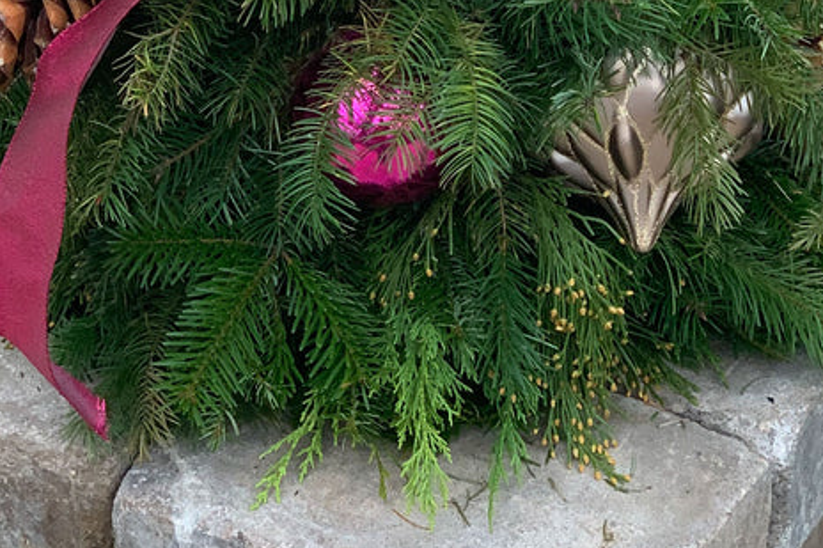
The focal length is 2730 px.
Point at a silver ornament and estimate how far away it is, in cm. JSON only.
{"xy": [642, 149], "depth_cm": 126.5}
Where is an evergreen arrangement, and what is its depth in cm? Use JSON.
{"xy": [435, 16], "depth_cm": 127.3}
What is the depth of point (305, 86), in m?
1.300
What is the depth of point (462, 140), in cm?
122.2
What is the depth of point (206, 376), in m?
1.270
